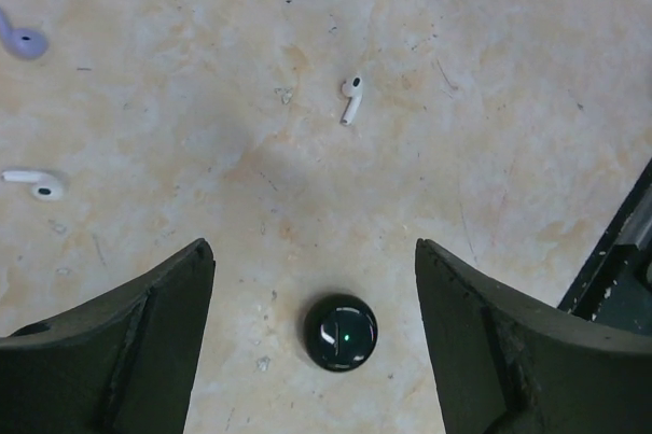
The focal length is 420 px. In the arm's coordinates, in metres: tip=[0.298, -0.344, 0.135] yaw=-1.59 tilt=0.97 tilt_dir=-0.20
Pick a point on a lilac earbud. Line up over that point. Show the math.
Lilac earbud: at (28, 44)
Spot straight below the gripper: (269, 240)
Offset right in the picture ≈ -0.135 m
Offset up in the picture ≈ 0.107 m
Picture right, in the arm's axes = (cos(yaw), sin(yaw)) = (cos(-1.59), sin(-1.59)) = (-0.019, -1.000)
Picture up, in the arm's axes = (-sin(yaw), cos(yaw)) = (1.000, -0.019)
Move = offset right × picture right + offset up × picture up = -0.135 × (-0.019, -1.000) + 0.107 × (1.000, -0.019) = (0.110, 0.133) m
Goal = tip + move = (0.298, -0.344) + (0.110, 0.133) = (0.408, -0.211) m
Distance to move = √(0.110² + 0.133²) = 0.173 m
Lined up already (within 0.02 m)? 0.173 ≥ 0.02, so no
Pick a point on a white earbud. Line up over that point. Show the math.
White earbud: at (46, 187)
Spot straight below the gripper: (269, 240)
Offset right in the picture ≈ -0.125 m
Offset up in the picture ≈ 0.030 m
Picture right, in the arm's axes = (cos(yaw), sin(yaw)) = (cos(-1.59), sin(-1.59)) = (-0.019, -1.000)
Picture up, in the arm's axes = (-sin(yaw), cos(yaw)) = (1.000, -0.019)
Move = offset right × picture right + offset up × picture up = -0.125 × (-0.019, -1.000) + 0.030 × (1.000, -0.019) = (0.032, 0.124) m
Goal = tip + move = (0.298, -0.344) + (0.032, 0.124) = (0.330, -0.220) m
Distance to move = √(0.032² + 0.124²) = 0.128 m
Lined up already (within 0.02 m)? 0.128 ≥ 0.02, so no
